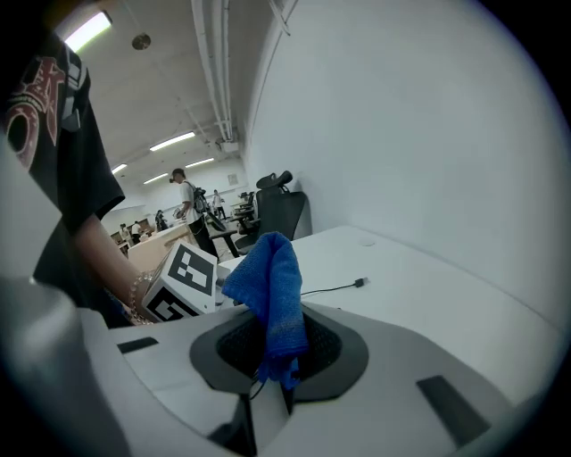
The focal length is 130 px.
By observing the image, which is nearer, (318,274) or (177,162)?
(318,274)

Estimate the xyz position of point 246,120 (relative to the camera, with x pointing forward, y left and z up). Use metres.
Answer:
(1.944, 0.682, 2.040)

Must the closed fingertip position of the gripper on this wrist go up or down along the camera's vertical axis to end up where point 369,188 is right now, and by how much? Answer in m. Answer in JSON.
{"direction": "up", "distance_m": 0.219}

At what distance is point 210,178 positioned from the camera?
400.4cm

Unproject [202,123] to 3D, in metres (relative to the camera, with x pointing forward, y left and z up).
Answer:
(2.456, 2.038, 2.719)

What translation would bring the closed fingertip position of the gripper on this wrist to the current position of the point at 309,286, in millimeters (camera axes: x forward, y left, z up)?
(190, -63, -70)

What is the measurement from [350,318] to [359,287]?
23.1 centimetres

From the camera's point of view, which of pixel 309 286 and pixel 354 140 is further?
pixel 354 140

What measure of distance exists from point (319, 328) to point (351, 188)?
0.58 m

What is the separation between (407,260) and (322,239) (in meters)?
0.29

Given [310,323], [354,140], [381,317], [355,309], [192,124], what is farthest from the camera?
[192,124]

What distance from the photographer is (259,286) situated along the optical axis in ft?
0.30

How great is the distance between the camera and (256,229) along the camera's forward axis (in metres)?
1.76

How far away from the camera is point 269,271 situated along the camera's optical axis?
100 mm

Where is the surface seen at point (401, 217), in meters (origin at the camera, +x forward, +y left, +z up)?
(0.342, -0.367, 0.052)

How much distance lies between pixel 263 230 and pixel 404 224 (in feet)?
3.36

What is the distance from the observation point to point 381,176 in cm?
37.1

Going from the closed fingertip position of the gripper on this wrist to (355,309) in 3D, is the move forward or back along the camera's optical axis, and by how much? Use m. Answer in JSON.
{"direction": "forward", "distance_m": 0.106}

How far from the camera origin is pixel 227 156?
158.77 inches

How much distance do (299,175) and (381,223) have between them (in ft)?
2.26

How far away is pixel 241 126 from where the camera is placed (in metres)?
2.56

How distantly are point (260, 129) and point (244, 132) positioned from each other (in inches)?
59.61

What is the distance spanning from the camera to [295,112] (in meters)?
0.68

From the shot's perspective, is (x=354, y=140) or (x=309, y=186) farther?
(x=309, y=186)

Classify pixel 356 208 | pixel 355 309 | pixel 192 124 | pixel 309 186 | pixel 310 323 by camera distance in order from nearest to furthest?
1. pixel 310 323
2. pixel 355 309
3. pixel 356 208
4. pixel 309 186
5. pixel 192 124

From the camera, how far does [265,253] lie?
0.10 meters

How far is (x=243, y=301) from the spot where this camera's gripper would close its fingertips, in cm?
3.2
